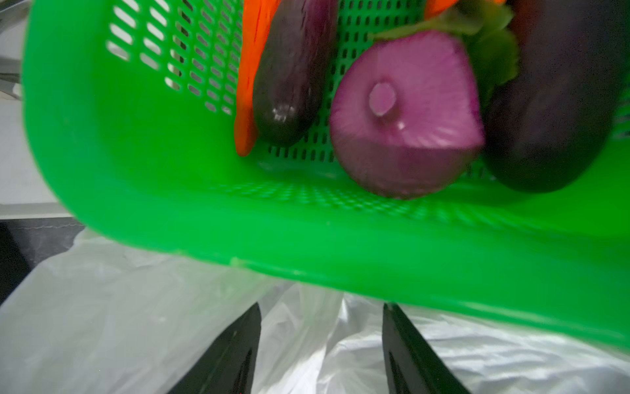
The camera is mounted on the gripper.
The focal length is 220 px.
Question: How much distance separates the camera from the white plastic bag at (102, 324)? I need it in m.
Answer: 0.164 m.

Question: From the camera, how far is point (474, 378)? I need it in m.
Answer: 0.110 m.

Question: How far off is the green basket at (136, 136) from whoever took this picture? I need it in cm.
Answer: 9.4 cm.

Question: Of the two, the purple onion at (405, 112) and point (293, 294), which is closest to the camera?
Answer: The purple onion at (405, 112).

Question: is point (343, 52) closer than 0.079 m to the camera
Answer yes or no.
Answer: No.

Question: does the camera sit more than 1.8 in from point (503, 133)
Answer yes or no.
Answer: Yes.

